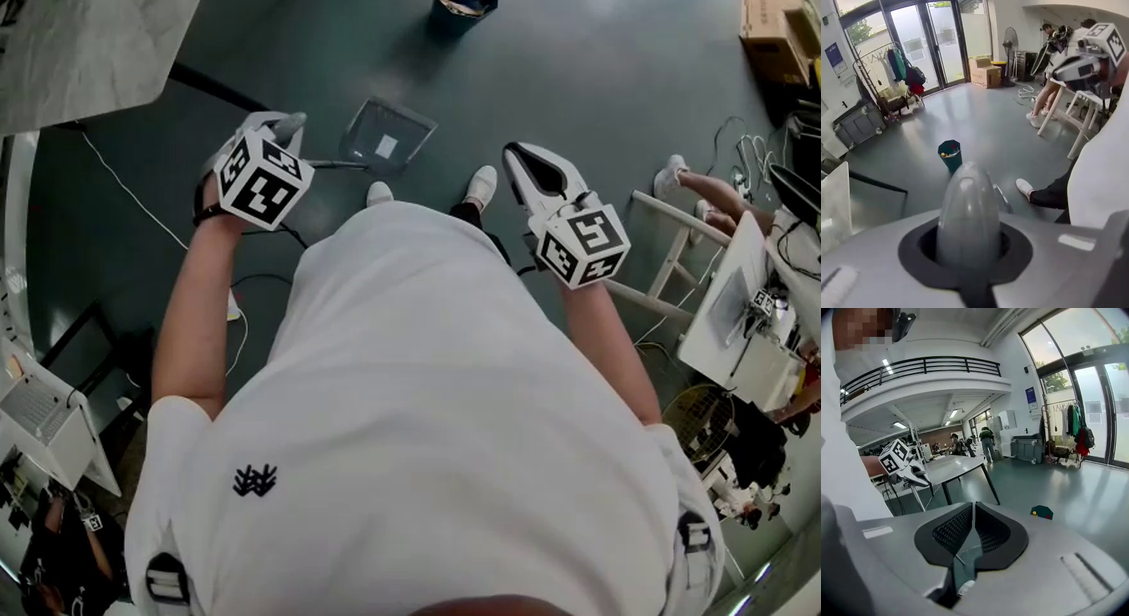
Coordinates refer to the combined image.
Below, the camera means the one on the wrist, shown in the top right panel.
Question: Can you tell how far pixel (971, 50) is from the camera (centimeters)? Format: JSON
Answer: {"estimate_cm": 230.4}

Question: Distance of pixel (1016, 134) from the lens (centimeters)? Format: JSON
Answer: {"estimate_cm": 144.8}

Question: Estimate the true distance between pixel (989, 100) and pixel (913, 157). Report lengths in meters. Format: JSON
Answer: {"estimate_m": 1.704}

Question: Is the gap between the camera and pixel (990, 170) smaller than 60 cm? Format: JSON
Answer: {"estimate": false}

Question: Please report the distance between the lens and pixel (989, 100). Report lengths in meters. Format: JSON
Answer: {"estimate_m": 2.050}

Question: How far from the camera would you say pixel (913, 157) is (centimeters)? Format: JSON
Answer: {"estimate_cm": 132.1}

